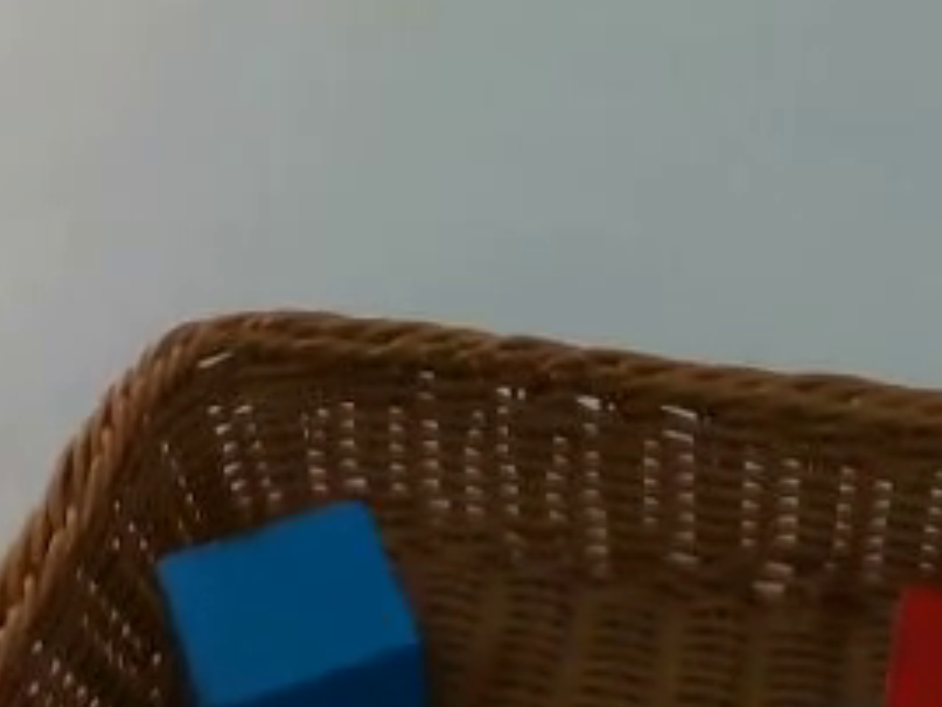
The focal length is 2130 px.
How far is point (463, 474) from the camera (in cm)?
57.1
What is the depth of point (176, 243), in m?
0.68
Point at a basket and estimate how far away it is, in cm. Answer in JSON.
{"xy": [653, 554], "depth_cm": 57.0}
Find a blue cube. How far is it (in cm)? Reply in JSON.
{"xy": [295, 624], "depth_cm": 49.1}
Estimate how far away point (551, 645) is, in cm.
55.6
